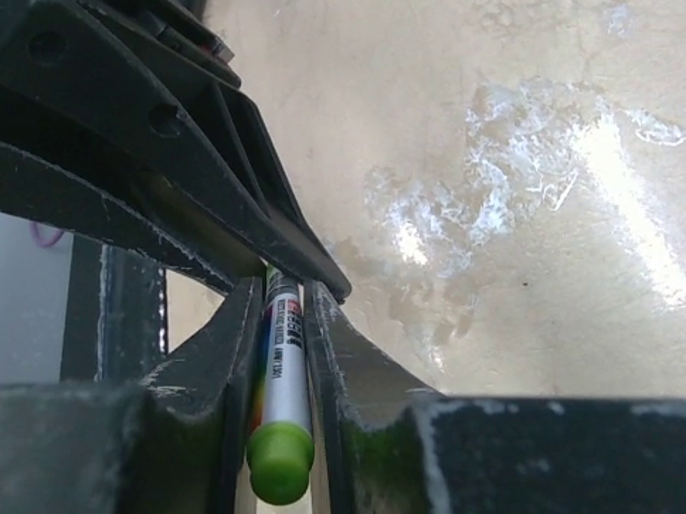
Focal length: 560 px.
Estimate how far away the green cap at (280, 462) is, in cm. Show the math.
Physical size ≈ 1.2 cm
Endpoints: (280, 422), (280, 504)
Size in the image = 504 − 422 = 82 px
Depth = focal length × physical size / size in the image = 560 × 1.2 / 82 = 8.2 cm
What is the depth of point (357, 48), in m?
0.42
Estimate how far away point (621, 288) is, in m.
0.25
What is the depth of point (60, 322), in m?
0.48
